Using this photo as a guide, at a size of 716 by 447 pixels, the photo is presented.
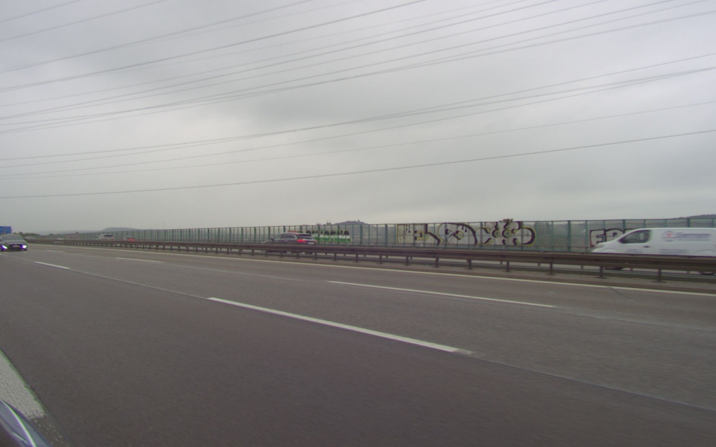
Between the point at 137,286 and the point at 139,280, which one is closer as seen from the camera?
the point at 137,286

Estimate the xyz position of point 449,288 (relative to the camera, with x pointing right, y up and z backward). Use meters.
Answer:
(2.40, -1.67, -10.87)

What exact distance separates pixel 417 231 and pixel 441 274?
84.8ft

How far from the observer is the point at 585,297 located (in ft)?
30.2

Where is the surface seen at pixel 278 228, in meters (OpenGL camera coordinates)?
(-10.57, -0.61, -54.53)

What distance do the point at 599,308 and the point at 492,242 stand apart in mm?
27576

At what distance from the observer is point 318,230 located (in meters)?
49.1

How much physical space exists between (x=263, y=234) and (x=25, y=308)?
48.2 metres

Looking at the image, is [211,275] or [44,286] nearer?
[44,286]

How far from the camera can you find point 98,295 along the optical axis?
10.4 m

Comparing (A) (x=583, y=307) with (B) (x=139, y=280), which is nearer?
(A) (x=583, y=307)

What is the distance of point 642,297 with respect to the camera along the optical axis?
9.04 metres

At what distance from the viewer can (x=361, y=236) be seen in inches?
1754

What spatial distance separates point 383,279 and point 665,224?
77.4 ft

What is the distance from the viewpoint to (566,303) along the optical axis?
848 cm

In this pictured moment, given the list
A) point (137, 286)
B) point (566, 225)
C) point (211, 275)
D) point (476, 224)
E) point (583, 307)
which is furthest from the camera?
point (476, 224)

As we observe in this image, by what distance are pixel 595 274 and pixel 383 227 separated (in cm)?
3039

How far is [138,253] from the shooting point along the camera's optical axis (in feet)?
106

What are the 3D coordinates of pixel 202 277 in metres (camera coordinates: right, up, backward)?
(-5.44, -1.85, -14.31)

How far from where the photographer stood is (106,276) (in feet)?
48.7

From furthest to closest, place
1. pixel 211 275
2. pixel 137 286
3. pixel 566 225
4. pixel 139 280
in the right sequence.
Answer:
pixel 566 225 → pixel 211 275 → pixel 139 280 → pixel 137 286

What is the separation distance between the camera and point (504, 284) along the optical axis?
11.5 metres

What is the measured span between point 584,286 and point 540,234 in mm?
22813
